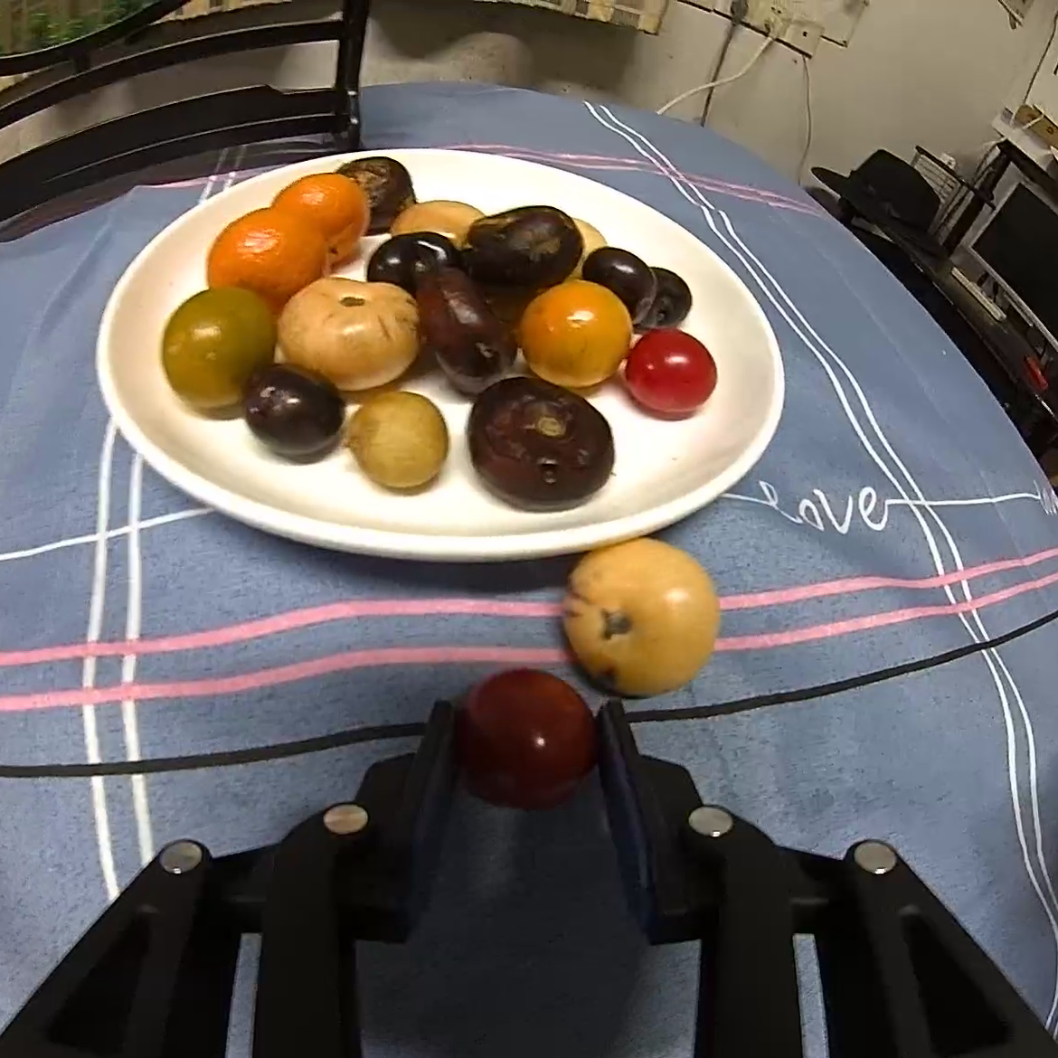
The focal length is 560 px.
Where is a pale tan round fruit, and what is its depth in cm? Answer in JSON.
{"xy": [643, 609], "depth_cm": 12.7}
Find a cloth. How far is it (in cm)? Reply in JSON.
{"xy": [100, 598], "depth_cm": 12.7}
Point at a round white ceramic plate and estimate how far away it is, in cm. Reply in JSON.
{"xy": [165, 430], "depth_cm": 12.8}
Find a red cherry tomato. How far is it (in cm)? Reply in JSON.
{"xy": [668, 369], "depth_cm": 17.5}
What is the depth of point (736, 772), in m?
0.141
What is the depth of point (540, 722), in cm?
11.1
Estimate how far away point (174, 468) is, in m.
0.113
